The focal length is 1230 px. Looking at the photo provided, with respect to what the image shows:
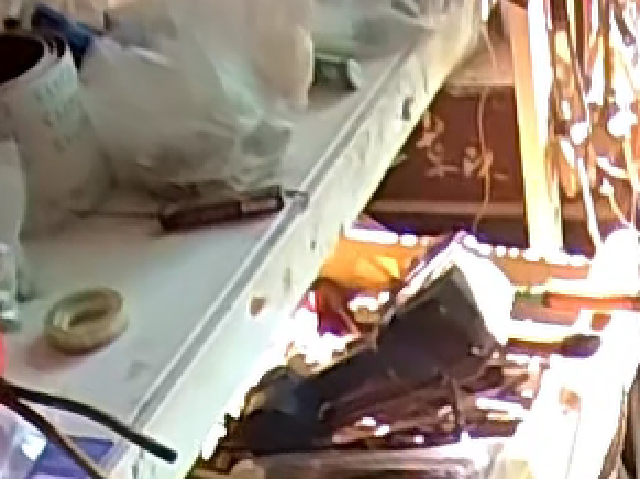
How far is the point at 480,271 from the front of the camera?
3.461ft

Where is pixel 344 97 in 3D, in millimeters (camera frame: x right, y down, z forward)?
(17, -97, 861)

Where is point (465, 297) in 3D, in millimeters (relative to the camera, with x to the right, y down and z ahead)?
(115, 46, 979)

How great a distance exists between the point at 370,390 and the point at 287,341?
0.158 metres

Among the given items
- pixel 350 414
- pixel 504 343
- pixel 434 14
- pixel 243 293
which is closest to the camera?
pixel 243 293

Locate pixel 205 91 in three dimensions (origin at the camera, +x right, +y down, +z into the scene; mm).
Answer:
(-66, -87, 747)

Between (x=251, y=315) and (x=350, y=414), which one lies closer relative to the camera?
(x=251, y=315)

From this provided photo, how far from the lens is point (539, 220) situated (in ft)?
4.570

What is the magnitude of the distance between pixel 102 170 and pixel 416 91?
26.1 cm

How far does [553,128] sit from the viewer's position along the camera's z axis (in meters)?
1.246

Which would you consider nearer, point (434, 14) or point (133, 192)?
point (133, 192)

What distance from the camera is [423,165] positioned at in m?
1.471

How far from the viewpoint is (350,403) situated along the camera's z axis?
1.135 meters

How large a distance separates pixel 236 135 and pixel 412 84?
200 mm

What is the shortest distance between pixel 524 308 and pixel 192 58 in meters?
0.448

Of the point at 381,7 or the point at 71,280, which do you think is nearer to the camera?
the point at 71,280

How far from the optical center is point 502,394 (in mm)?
1121

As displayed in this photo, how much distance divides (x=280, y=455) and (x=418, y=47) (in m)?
0.363

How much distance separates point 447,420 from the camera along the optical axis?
44.10 inches

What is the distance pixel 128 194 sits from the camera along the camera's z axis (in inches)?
32.59

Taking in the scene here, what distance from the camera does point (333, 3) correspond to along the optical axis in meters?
0.907

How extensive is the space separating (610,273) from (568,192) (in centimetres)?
23.0

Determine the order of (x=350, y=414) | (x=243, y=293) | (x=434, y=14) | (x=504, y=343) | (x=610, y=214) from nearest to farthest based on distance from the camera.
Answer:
1. (x=243, y=293)
2. (x=434, y=14)
3. (x=504, y=343)
4. (x=350, y=414)
5. (x=610, y=214)
